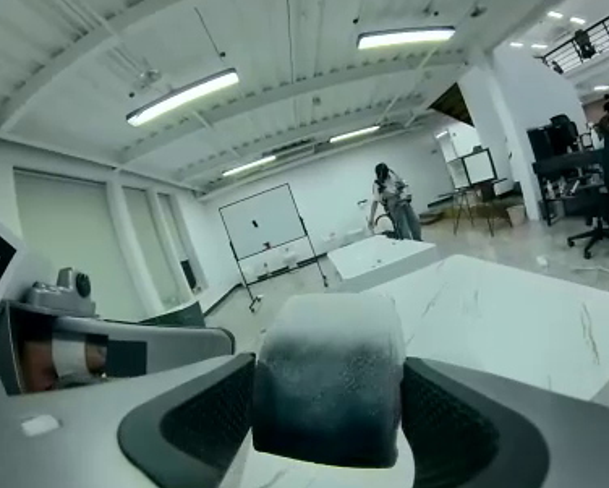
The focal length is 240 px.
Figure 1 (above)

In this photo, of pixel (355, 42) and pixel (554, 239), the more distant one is pixel (355, 42).
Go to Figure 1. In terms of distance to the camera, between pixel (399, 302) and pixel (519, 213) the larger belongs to pixel (519, 213).
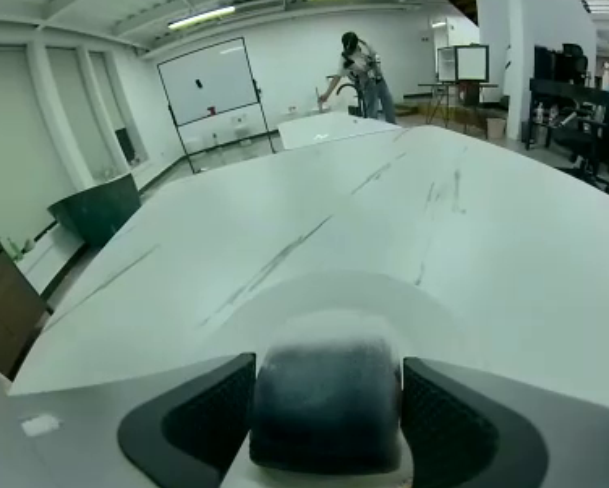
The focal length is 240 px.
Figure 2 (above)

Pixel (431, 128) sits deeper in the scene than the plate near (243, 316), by 0.3 metres.
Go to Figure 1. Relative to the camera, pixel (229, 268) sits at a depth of 5.7 metres.
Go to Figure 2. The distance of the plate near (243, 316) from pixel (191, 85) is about 3.7 metres.
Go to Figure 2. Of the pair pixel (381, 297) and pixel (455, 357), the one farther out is pixel (381, 297).
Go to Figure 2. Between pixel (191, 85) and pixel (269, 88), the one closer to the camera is pixel (191, 85).
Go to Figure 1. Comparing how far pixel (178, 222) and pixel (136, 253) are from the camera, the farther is pixel (178, 222).
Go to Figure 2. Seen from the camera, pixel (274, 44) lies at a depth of 4.2 metres.
